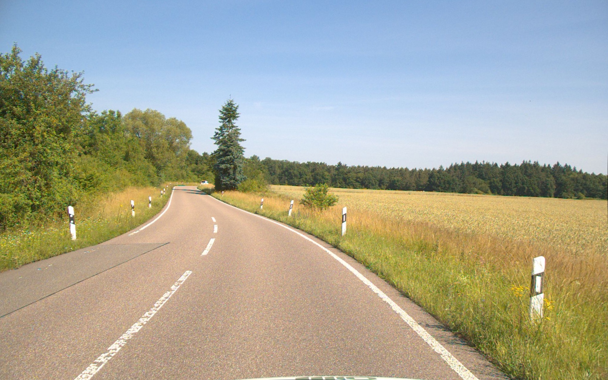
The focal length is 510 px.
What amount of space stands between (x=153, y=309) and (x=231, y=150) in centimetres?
7192

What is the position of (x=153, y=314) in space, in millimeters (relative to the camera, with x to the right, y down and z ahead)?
(-1955, 1522, 6410)

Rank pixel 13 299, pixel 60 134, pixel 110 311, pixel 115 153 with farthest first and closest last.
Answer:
pixel 115 153
pixel 60 134
pixel 13 299
pixel 110 311

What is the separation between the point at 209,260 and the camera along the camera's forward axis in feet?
36.1

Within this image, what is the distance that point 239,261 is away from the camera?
35.6ft

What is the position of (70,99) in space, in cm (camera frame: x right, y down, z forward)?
(-900, -313, 1932)

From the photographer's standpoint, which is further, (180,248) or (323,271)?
(180,248)

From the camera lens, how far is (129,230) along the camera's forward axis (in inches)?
738

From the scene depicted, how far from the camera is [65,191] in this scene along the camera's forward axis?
19.6 m

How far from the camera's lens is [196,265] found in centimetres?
1038

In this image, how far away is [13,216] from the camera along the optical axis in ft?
53.5

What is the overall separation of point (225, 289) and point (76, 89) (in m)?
15.0

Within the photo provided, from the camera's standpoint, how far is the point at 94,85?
66.0ft

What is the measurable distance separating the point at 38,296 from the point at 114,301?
1.34 meters

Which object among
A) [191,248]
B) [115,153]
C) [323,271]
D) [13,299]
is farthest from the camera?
[115,153]

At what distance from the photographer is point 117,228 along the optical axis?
17529 millimetres

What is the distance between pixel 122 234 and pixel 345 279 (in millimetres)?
11181

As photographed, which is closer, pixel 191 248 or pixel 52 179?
pixel 191 248

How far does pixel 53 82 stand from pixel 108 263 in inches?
425

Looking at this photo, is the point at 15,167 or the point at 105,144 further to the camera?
the point at 105,144

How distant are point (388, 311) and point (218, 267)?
4.55m

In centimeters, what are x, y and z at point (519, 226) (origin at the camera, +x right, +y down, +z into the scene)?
(1088, 194, 2648)

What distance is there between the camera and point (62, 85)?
18552mm
